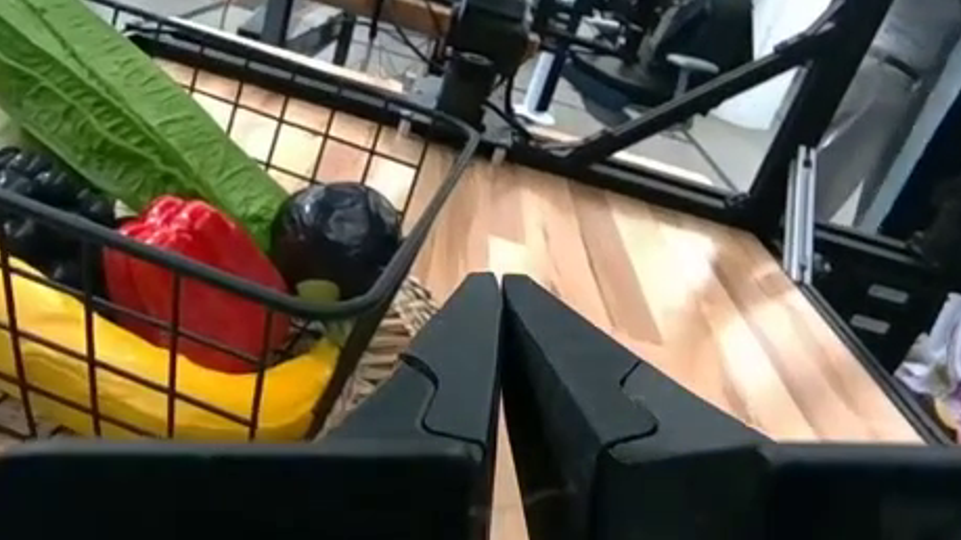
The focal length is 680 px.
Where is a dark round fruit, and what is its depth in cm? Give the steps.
Position in the image: (329, 237)
Opposite edges: (333, 282), (341, 182)
Apparent size = √((341 − 333)² + (282 − 182)²) = 100 px
True size ≈ 4.8 cm
Depth = focal length × true size ÷ apparent size = 680 × 4.8 ÷ 100 = 32.6 cm
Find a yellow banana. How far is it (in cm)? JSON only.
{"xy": [26, 331], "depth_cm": 24.8}
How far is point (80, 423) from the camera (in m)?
0.26
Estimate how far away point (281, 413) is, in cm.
26.2
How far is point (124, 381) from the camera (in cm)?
25.2
